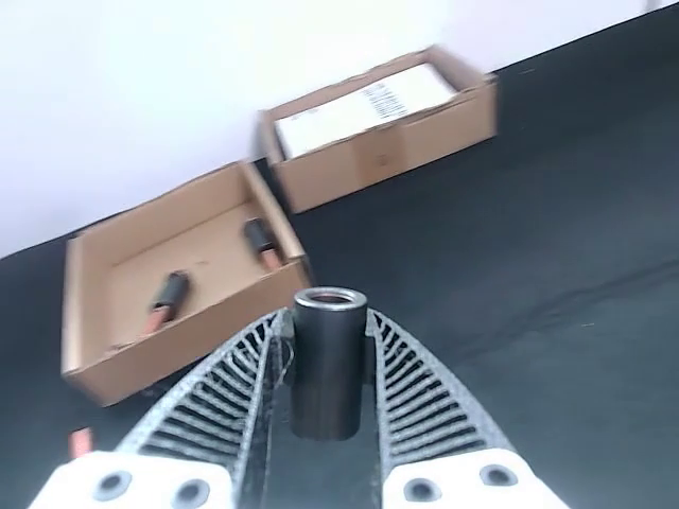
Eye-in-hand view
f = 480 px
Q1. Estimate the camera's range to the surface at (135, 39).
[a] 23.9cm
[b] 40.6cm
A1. b

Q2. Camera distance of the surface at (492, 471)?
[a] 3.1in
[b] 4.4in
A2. a

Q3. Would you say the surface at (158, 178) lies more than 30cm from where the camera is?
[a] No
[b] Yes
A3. b

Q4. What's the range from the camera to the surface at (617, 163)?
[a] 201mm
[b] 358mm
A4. b

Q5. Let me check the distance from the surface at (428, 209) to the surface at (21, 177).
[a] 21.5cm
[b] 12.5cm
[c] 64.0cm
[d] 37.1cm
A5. d

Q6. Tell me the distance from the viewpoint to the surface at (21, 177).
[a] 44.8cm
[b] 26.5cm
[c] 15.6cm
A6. a

